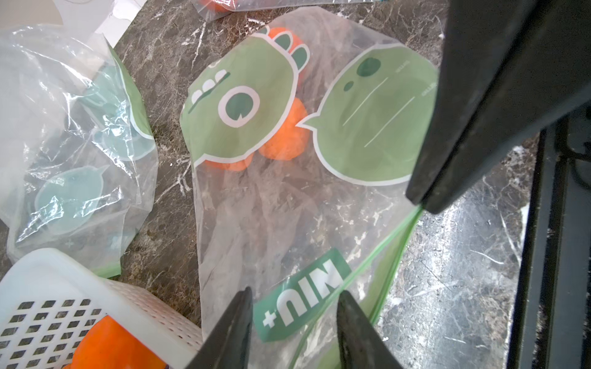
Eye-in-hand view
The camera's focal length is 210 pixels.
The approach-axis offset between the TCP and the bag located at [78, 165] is seventeen centimetres.
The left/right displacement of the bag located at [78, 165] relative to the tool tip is twenty-six centimetres to the left.
